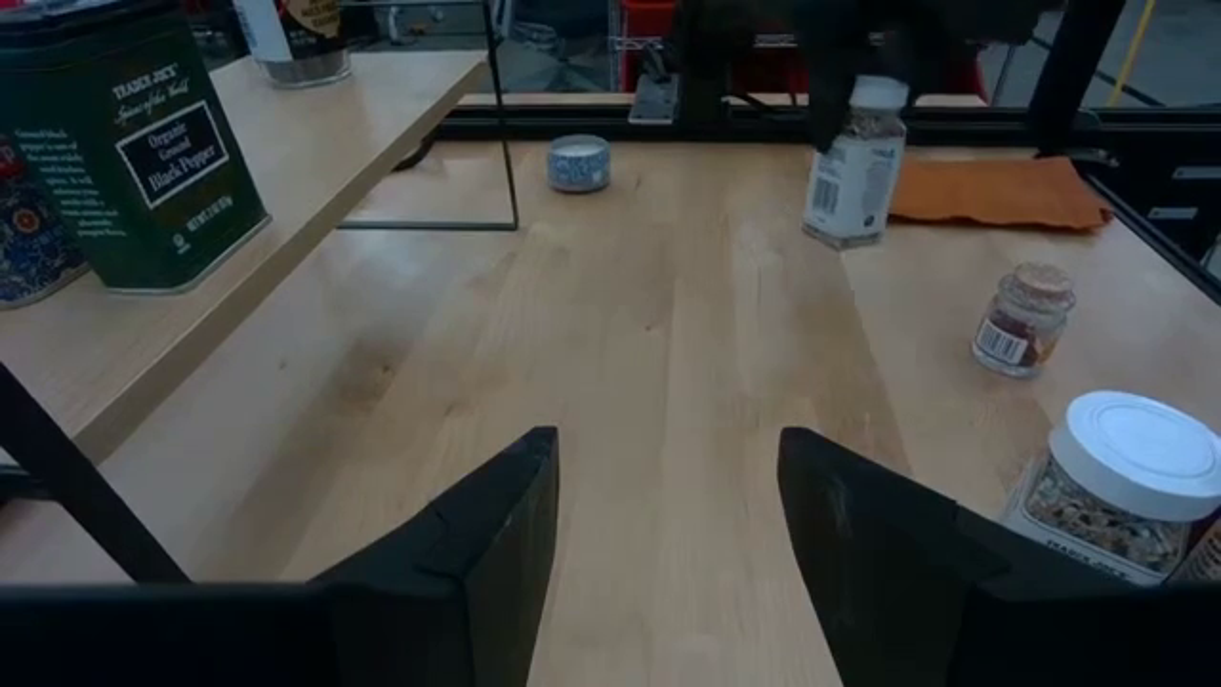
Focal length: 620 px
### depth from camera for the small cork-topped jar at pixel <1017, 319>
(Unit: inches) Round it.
Close to 14in.

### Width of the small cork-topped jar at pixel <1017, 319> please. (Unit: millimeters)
I'd put it at 44mm.

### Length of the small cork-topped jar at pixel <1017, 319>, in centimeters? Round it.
7cm, roughly.

